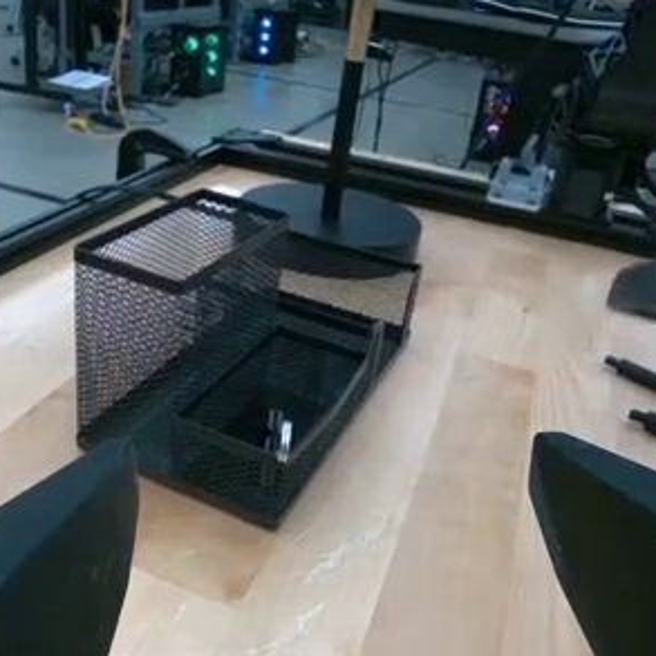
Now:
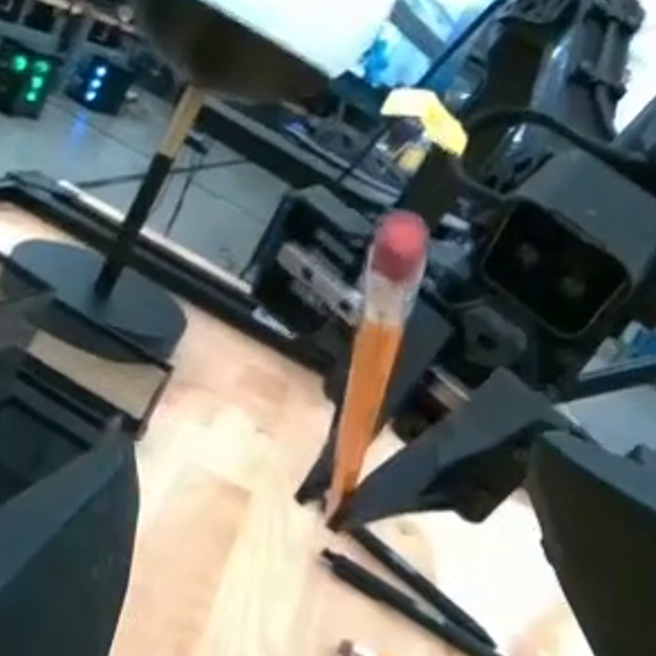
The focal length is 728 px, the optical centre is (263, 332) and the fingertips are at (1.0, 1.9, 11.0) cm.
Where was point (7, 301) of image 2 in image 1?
[250, 235]
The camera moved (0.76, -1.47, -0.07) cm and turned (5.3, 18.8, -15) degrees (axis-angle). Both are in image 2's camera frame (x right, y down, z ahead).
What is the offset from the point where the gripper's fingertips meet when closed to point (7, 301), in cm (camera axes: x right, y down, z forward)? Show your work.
Same point in image 1: (250, 235)
Lens distortion: small
Without the rotation = (250, 235) rotated by (-5.3, -18.8, 15) degrees = (23, 267)
Disparity in y = 267 - 301 = -34 px
Pixels from centre = 267 - 332 = -65 px
Depth = (focal length * move down - pixels from centre * move ahead) / disparity = (728 * (-1.47) - (-65) * (-0.07)) / (-34) = (-1070.16 - 4.55) / (-34) = -1074.71 / (-34) = 31.6 cm
Right of the camera = (x - centre x) * depth / focal length = (7 - 263) * 31.6 / 728 = -11.1 cm
Down from the camera = (y - centre y) * depth / focal length = (301 - 332) * 31.6 / 728 = -1.3 cm
Offset = (right, down, depth) - fingertips = (-11.1, -1.3, 31.6) - (1.0, 1.9, 11.0) = (-12.1, -3.2, 20.6) cm
Between the fingers? no
